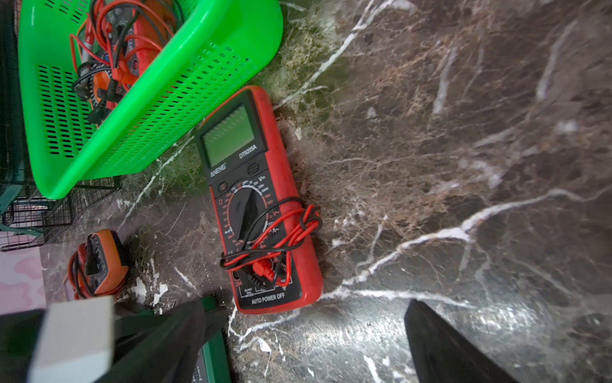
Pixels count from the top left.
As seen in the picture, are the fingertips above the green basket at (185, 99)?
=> no
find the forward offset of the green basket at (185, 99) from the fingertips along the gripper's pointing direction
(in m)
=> 0.158 m
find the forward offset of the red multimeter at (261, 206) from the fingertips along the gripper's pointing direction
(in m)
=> 0.098 m
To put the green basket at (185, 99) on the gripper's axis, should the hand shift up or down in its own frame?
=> up
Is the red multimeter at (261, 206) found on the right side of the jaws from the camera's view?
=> no
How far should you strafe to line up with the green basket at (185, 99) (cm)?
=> left: 11.5 cm
